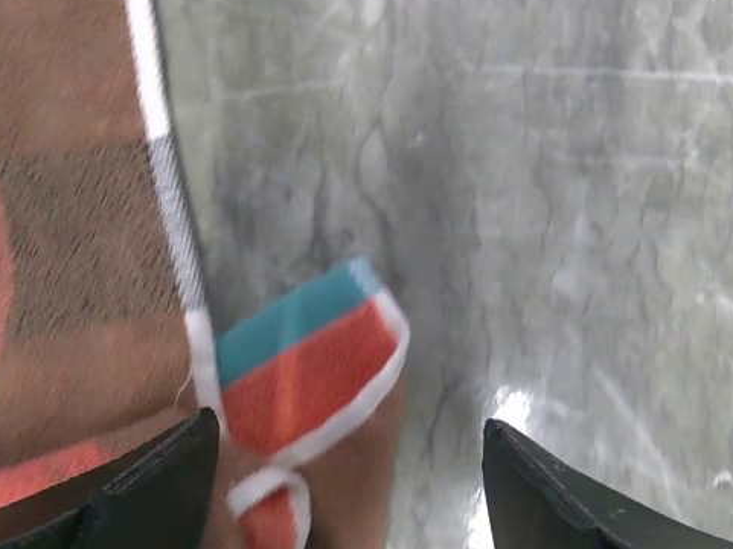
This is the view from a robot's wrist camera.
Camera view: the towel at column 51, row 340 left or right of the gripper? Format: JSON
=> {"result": "left"}
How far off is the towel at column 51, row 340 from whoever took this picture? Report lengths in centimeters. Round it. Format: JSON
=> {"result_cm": 16}
